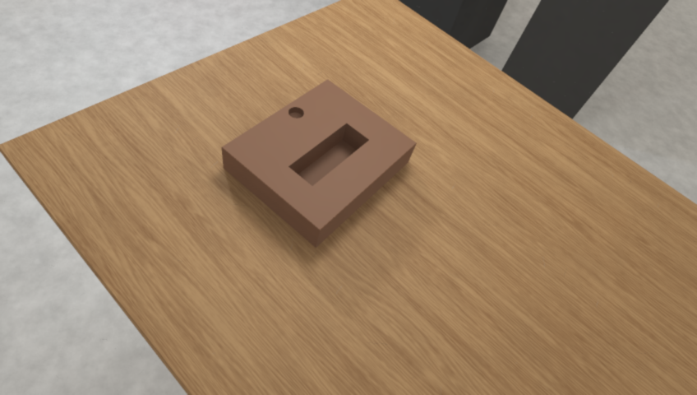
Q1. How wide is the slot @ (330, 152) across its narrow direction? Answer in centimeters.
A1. 3.9

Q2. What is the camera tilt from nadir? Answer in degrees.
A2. 36

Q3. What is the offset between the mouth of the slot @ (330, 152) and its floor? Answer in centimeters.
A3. 3.3

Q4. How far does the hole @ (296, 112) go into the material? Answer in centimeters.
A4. 1.0

